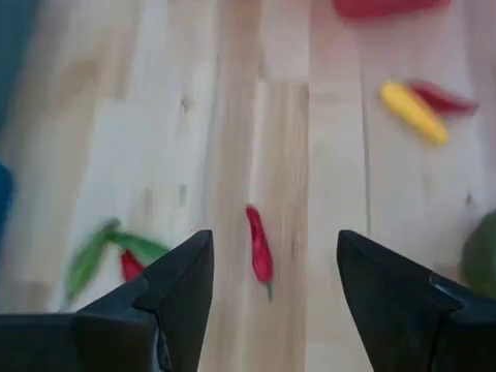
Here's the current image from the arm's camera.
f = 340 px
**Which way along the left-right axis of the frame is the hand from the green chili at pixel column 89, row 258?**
right

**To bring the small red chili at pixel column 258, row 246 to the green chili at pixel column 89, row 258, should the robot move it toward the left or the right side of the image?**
left

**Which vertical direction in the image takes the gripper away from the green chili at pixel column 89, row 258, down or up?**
up

